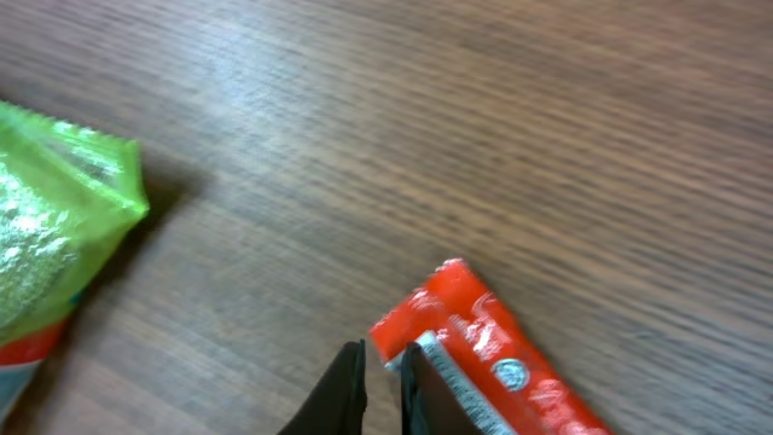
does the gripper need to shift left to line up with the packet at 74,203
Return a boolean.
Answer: true
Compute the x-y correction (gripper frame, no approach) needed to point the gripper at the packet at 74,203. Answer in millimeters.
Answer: Move the gripper 92 mm left and 27 mm up.
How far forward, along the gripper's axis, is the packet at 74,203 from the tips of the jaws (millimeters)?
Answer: Still 34 mm.
